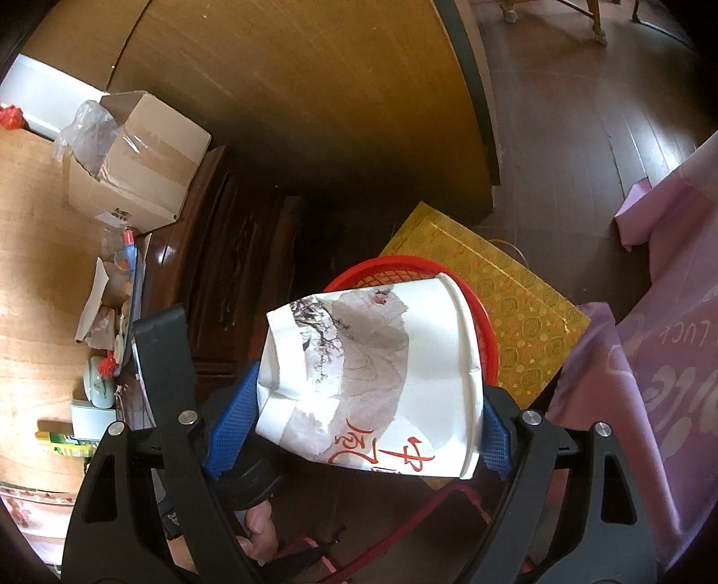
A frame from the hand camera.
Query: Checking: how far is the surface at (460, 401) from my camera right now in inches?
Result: 3.3 inches.
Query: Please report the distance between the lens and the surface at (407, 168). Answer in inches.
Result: 19.3 inches.
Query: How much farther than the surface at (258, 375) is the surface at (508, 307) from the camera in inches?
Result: 10.4 inches.
